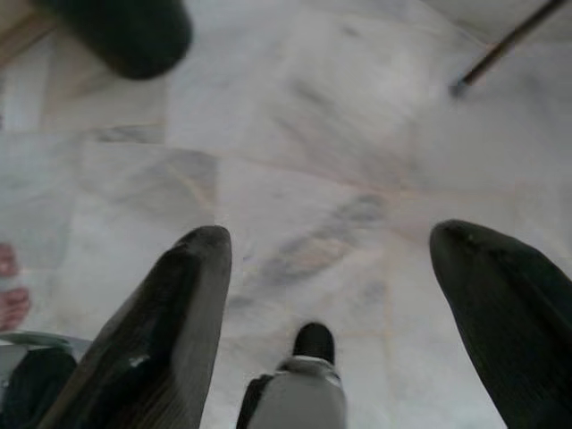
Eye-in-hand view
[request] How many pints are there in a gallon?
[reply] Eight pints
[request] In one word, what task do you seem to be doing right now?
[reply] Unclear
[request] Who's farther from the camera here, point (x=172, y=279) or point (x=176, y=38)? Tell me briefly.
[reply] That's point (x=176, y=38).
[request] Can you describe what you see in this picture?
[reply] My dark gripper fingers are pointing down at a pale marble floor, with a dark green object at the top left, a thin rod at the top right and someone's toes at the left edge.
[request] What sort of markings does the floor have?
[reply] It has grey, cloudy veins running through a pale surface.
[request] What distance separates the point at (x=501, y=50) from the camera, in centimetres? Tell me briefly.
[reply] That's 73.3 cm.
